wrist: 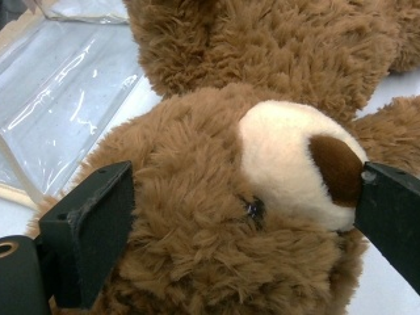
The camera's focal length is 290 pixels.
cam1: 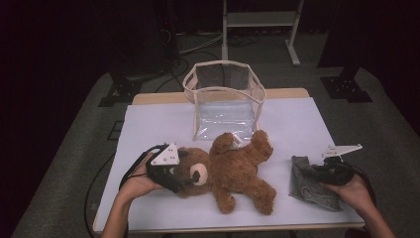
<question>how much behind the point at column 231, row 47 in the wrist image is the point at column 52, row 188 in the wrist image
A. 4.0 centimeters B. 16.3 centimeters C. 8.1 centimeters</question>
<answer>C</answer>
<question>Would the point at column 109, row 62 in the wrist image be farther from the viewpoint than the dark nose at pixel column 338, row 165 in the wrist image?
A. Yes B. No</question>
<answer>A</answer>
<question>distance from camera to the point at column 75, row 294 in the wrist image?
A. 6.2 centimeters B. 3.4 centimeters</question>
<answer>A</answer>
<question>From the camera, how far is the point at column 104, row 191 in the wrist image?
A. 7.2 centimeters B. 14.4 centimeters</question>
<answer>A</answer>
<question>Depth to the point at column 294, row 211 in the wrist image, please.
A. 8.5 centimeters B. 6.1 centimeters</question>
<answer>A</answer>
